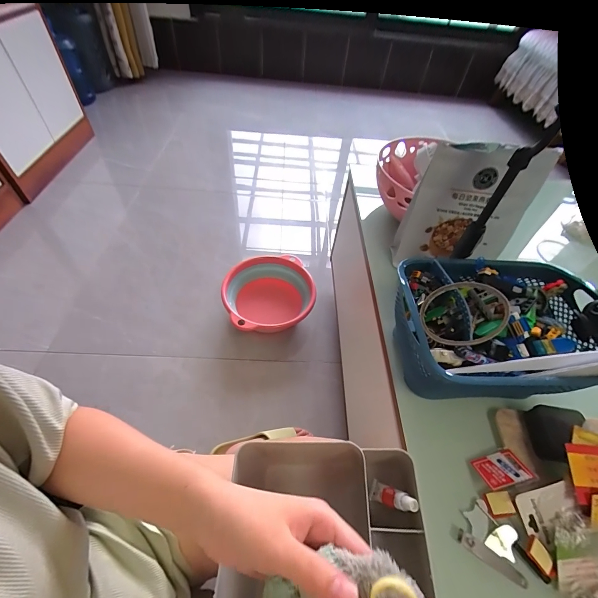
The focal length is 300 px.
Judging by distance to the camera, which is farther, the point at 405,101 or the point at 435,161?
the point at 405,101

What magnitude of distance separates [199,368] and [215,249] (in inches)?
18.24

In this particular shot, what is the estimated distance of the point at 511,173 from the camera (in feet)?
1.115

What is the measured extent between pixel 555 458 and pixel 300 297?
707mm

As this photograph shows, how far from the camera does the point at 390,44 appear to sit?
191.1 centimetres

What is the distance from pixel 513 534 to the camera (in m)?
0.307

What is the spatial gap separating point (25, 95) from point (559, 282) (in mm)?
1916

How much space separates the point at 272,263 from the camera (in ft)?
3.192

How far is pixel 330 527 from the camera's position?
20.3 centimetres

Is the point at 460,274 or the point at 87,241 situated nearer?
the point at 460,274

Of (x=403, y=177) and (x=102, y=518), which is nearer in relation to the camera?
(x=102, y=518)

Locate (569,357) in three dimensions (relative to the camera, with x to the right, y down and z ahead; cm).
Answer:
(27.7, 6.0, 31.3)

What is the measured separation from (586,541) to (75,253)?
4.963 feet

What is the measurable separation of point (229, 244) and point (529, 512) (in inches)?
40.46

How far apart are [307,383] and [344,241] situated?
0.415 m

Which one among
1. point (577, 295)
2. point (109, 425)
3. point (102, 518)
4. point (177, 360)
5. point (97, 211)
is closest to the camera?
point (109, 425)

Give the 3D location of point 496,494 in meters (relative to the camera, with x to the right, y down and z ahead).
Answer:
(0.211, 0.209, 0.325)

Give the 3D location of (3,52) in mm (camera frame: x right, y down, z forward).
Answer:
(-1141, -954, 1177)

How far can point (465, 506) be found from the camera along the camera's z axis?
327 millimetres

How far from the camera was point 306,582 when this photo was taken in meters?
0.167

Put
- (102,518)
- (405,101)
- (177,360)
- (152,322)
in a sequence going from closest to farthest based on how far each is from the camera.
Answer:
(102,518) → (177,360) → (152,322) → (405,101)

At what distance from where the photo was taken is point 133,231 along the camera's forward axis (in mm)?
1261

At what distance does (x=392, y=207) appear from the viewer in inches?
21.78
